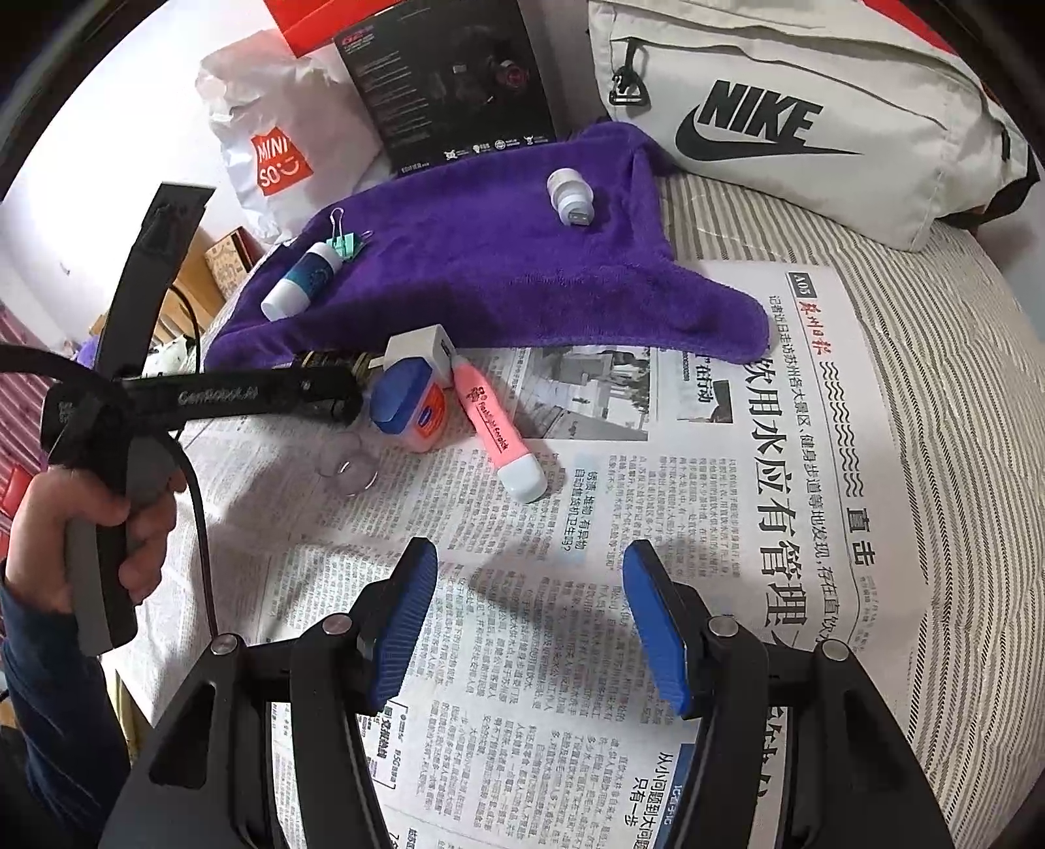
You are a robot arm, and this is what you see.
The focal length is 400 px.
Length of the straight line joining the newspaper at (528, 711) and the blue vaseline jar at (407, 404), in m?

Roughly 0.126 meters.

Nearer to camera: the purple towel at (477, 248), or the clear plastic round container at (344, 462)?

The clear plastic round container.

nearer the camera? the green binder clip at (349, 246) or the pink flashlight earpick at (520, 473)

The pink flashlight earpick.

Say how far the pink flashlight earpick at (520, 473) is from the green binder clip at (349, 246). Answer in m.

Roughly 0.289 meters.

